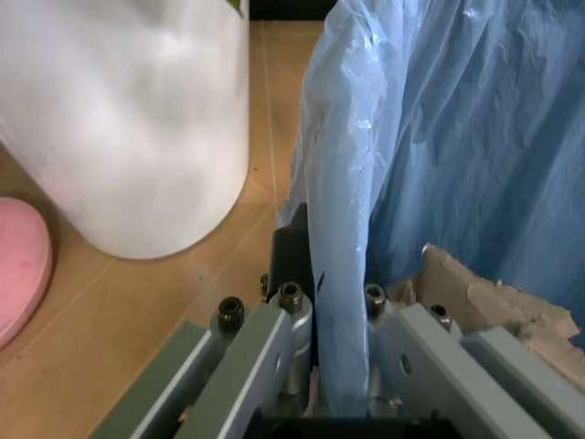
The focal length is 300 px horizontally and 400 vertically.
Tell me how far into the scene the surface at [93, 362] sits, measured from the camera. Report lengths in inches.
=> Roughly 16.8 inches from the viewpoint.
What's the camera depth reading for the surface at [307, 22] in inches?
=> Estimated at 31.6 inches.
how far away is the surface at [239, 247] from the camera in this shot
Report lengths in inches.
=> About 20.4 inches.
What's the camera's distance to the surface at [99, 165] in inches?
=> Roughly 13.7 inches from the viewpoint.
